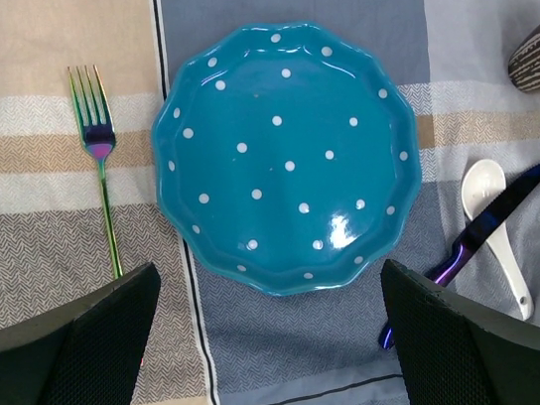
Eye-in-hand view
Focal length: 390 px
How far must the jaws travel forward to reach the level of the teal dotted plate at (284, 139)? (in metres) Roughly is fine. Approximately 0.15 metres.
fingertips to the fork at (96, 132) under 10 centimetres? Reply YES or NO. NO.
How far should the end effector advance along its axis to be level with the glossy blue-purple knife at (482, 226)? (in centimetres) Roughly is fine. About 11 centimetres.
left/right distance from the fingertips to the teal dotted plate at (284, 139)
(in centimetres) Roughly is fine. For the teal dotted plate at (284, 139): 1 centimetre right.
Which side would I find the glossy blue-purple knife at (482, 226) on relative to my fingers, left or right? I'm going with right.
